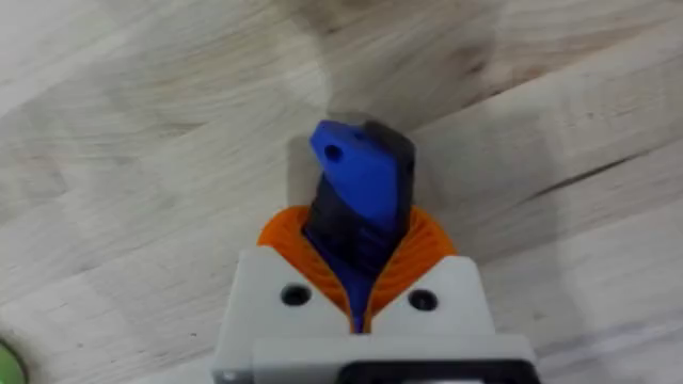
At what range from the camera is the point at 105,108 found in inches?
7.27

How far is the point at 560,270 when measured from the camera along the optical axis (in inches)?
9.07

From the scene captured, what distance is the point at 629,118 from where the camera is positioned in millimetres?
182

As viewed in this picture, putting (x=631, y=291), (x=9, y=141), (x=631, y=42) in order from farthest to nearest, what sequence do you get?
1. (x=631, y=291)
2. (x=9, y=141)
3. (x=631, y=42)

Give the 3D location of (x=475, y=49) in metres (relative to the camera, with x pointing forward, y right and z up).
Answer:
(0.167, 0.055, 0.059)

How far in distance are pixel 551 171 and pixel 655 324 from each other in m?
0.147

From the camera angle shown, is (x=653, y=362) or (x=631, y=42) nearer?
(x=631, y=42)

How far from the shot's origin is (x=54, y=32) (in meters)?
0.167

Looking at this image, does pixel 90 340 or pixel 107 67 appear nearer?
pixel 107 67

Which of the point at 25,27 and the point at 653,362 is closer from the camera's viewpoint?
the point at 25,27

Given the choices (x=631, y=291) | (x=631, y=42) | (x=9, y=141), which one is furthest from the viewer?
(x=631, y=291)

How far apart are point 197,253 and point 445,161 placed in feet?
0.493

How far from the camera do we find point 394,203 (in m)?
0.162

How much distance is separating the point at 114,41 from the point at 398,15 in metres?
0.122

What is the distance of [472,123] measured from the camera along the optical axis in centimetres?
18.4

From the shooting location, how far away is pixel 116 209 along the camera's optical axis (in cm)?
21.5

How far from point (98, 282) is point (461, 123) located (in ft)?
0.770

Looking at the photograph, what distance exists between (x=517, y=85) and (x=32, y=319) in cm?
32.9

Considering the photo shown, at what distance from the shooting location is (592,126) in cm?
18.4

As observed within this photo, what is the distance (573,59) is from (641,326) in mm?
194

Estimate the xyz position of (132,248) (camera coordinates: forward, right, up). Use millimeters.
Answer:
(228, -125, -36)

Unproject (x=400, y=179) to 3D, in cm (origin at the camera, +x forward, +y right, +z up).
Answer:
(16.0, 2.2, 0.3)

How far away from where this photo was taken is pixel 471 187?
20.2 cm
